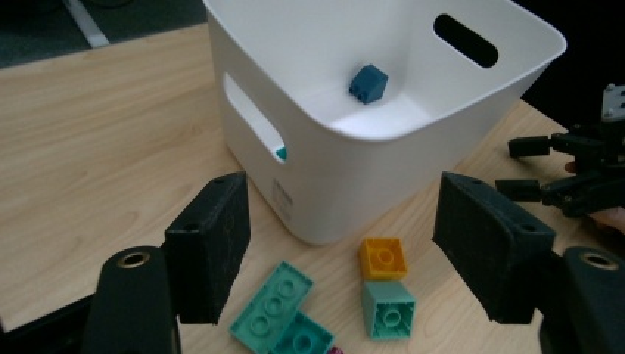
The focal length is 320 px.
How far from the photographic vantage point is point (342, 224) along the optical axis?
0.24 metres

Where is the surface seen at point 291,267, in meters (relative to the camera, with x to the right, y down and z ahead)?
(-0.017, 0.071, 0.251)

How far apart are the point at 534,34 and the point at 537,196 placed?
0.15m

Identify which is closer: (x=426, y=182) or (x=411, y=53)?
(x=426, y=182)

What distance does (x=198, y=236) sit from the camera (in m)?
0.07

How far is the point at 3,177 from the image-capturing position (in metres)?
0.27

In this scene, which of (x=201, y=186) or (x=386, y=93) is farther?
(x=386, y=93)

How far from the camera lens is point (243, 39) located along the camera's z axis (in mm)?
273

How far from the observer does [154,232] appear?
263 millimetres

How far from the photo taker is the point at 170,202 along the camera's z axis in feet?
0.92

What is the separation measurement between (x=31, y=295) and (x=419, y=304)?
28.8 cm

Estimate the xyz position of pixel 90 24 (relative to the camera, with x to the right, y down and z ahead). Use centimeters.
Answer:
(-96.7, -66.7, 138.0)

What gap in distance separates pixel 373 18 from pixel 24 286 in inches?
15.42

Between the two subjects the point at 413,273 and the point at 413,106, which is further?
the point at 413,106

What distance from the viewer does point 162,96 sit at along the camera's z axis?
354 millimetres

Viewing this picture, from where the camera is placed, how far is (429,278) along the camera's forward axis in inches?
11.02

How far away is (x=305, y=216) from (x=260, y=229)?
0.07 m

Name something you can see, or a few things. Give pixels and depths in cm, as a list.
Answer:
- teal plate (285, 310): 23.6 cm
